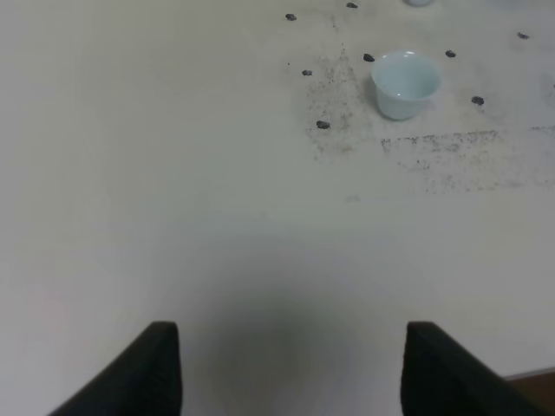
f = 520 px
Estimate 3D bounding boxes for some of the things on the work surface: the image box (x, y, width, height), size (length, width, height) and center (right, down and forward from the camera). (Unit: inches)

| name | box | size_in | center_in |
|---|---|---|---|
| white ceramic cup | [372, 50, 69, 70] | [2.1, 1.9, 1.5] | [4.0, -3.8, 17.3] |

